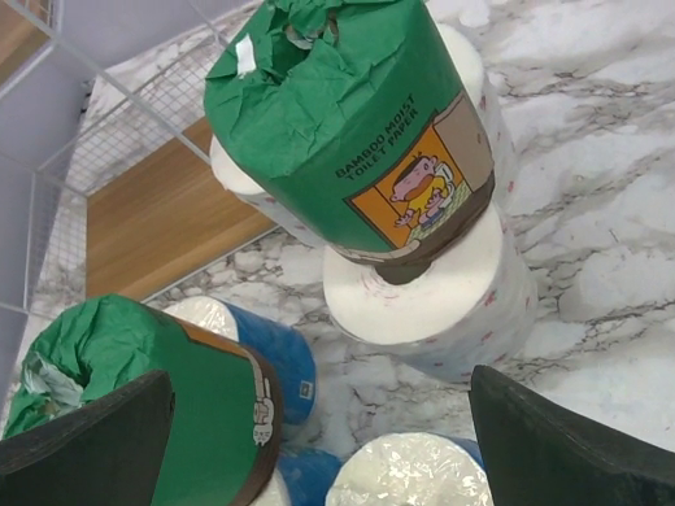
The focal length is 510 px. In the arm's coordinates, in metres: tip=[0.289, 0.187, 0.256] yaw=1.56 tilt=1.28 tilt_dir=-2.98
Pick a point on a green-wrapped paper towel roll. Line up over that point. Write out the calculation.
Green-wrapped paper towel roll: at (338, 100)
Where the gripper would land: (510, 451)
Error right in the picture ≈ 0.005 m (measured parallel to the ground, though from here the point appears left of the landing spot)
Error up in the picture ≈ 0.107 m
Picture right, in the arm's axes = (cos(yaw), sin(yaw)) = (cos(1.56), sin(1.56)) = (0.011, 1.000)
Picture up, in the arm's axes = (-sin(yaw), cos(yaw)) = (-1.000, 0.011)
Move = error right × picture right + error up × picture up = 0.005 × (0.011, 1.000) + 0.107 × (-1.000, 0.011) = (-0.107, 0.006) m
Target = tip + move = (0.289, 0.187) + (-0.107, 0.006) = (0.182, 0.193) m
Distance to move = √((-0.107)² + 0.006²) = 0.107 m
Lined up to begin with (within 0.02 m)? 0.107 ≥ 0.02, so no
